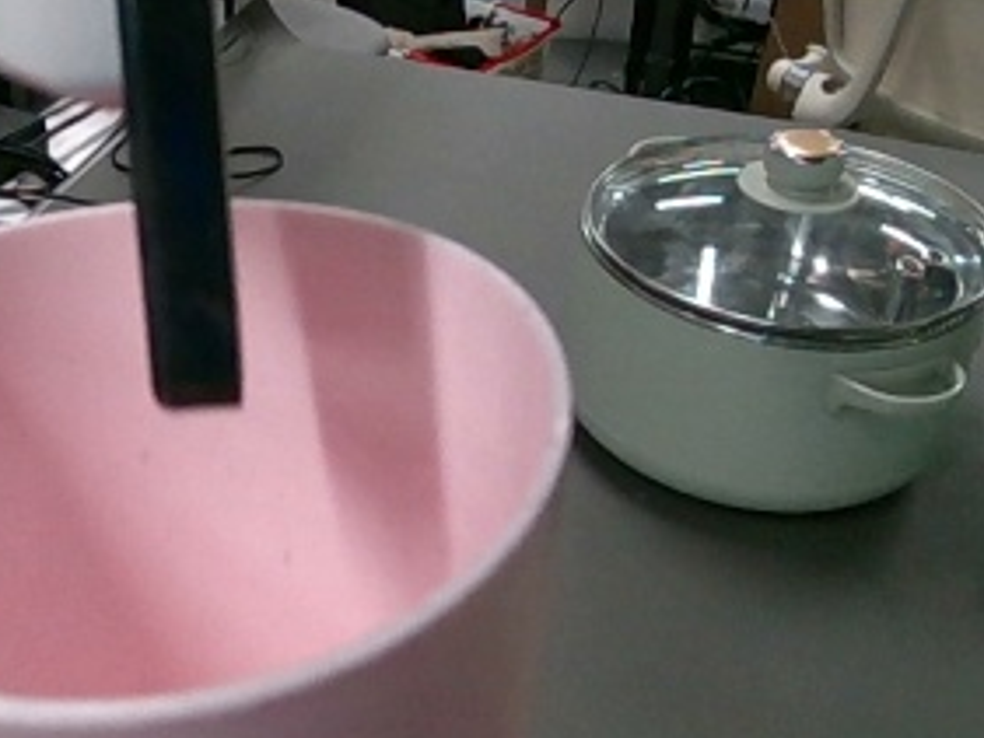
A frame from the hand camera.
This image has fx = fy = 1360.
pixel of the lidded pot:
(x=786, y=320)
